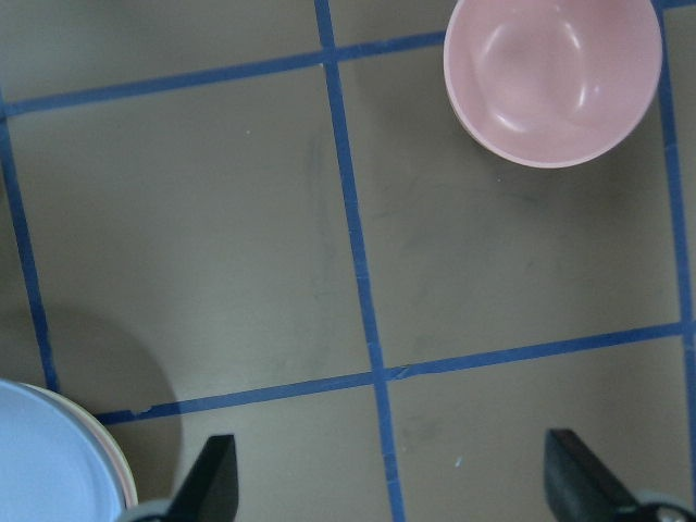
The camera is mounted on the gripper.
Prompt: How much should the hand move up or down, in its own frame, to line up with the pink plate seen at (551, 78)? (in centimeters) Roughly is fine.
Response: up by 17

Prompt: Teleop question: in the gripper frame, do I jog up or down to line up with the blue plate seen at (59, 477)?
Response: down

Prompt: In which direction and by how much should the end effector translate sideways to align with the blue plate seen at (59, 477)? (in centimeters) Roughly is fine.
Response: left by 23

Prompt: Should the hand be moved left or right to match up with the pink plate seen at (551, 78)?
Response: right

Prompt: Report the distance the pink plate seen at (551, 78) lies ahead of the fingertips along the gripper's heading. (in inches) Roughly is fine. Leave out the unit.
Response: 8

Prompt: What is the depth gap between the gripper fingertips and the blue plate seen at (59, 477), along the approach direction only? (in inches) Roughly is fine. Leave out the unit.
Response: 8

